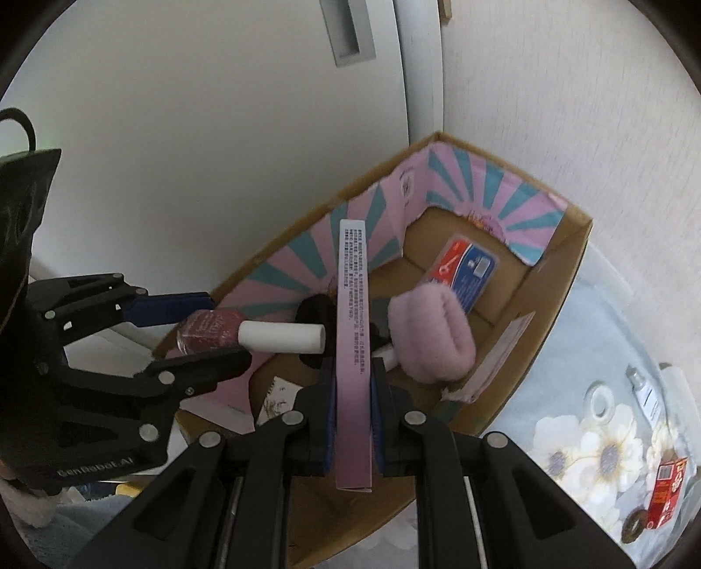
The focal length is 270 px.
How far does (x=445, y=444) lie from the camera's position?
0.207ft

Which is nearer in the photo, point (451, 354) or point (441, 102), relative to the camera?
point (451, 354)

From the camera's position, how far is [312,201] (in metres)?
0.273

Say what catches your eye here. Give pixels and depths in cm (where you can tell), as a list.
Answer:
- red-and-blue packet (465, 271)
- long pink carton (353, 350): 10.6 cm
- pale blue floral cloth (591, 437)
- small red box (666, 494)
- pink fuzzy roll (432, 336): 16.3 cm

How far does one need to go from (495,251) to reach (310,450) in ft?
0.772

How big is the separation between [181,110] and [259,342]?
7.07 inches

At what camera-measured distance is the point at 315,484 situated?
0.171m

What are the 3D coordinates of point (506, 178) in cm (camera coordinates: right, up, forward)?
(13.5, 10.4, 18.9)

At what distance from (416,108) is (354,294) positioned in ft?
0.801

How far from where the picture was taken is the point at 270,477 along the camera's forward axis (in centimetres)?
5.3

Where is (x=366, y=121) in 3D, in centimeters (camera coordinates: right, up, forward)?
(1.7, 17.6, 22.7)

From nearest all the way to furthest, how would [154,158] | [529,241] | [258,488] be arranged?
[258,488], [154,158], [529,241]

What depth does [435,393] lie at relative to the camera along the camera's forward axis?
0.190 m

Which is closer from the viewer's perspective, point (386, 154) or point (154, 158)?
point (154, 158)

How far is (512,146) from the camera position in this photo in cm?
21.9

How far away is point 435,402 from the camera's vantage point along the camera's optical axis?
187 mm

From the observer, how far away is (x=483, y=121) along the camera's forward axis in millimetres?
227

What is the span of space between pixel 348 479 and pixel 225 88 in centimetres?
25.0
